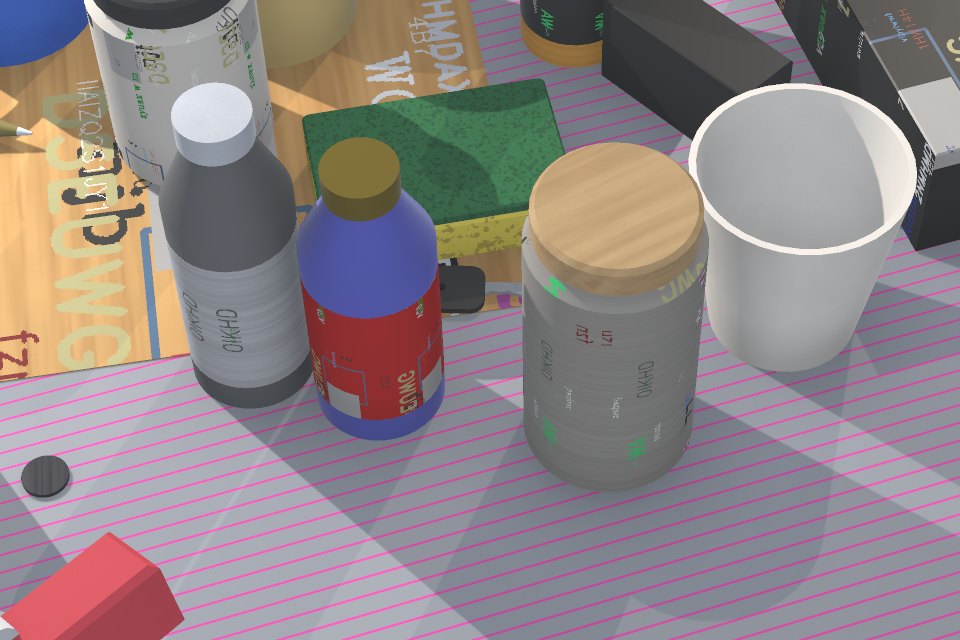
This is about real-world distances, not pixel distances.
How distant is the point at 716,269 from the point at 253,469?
205mm

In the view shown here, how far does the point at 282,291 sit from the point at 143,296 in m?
0.110

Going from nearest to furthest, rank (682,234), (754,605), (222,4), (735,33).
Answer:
1. (682,234)
2. (754,605)
3. (222,4)
4. (735,33)

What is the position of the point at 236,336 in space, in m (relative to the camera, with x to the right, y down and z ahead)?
(-0.097, 0.007, 0.887)

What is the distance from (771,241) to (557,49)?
0.148 meters

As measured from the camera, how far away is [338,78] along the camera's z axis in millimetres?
1039

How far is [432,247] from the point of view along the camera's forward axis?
0.851 metres

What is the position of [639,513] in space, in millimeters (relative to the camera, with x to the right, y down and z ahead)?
(64, 77, 893)

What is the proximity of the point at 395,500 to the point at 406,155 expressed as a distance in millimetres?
160

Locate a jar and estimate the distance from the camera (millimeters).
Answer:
(612, 315), 799 millimeters

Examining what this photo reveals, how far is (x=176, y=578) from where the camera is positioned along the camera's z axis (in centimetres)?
87.9

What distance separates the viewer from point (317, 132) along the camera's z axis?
978mm

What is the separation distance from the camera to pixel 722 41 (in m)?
0.981

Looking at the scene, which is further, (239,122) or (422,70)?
(422,70)

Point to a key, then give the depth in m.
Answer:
(469, 289), 0.959 m

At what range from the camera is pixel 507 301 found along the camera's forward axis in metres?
0.958

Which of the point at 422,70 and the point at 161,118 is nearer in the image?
the point at 161,118

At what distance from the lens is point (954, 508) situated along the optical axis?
0.891 metres

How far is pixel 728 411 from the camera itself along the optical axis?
0.922 m
